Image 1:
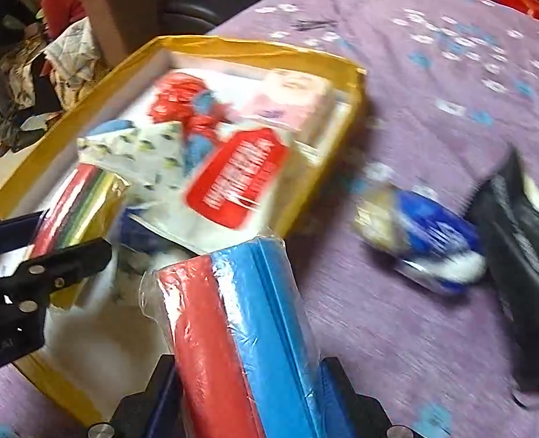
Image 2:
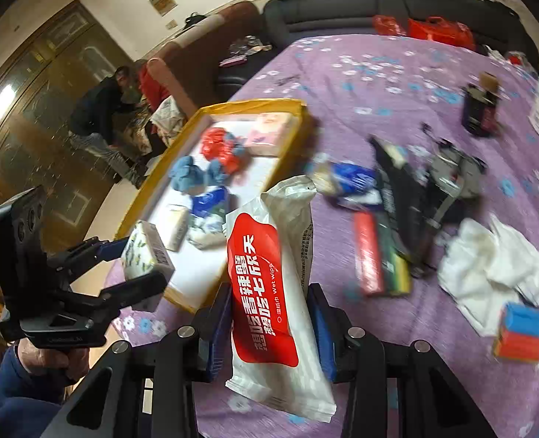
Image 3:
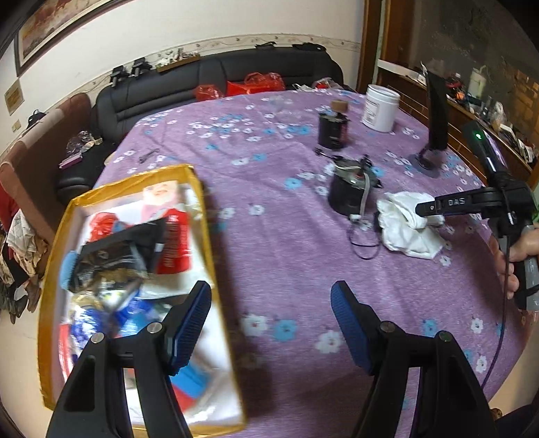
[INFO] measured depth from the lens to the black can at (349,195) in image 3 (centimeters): 25.2
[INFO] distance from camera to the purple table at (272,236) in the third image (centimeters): 25.4
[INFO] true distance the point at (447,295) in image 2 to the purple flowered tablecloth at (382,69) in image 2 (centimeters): 42.1
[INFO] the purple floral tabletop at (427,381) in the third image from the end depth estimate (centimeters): 17.1
